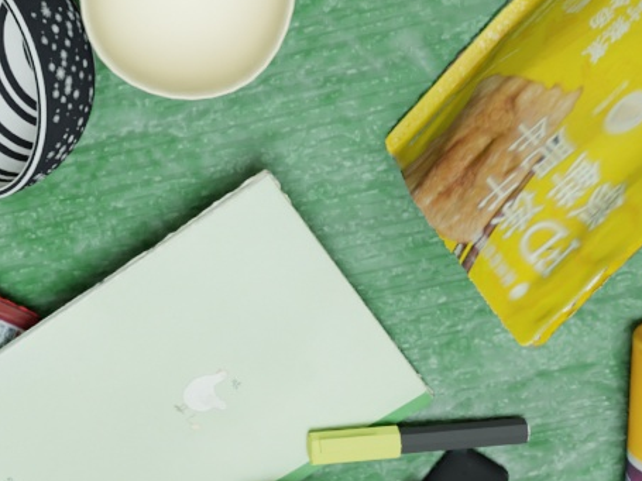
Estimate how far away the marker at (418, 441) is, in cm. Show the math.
Edge pixels: (307, 448), (528, 430)
Actual span parallel to the image plane ≈ 12.4 cm
Apparent span = √((528 - 307)² + (448 - 430)²) = 222 px
Focal length ≈ 1290 px
Distance from the camera = focal length × actual span / apparent span = 1290 × 12.4 / 222 = 72.1 cm
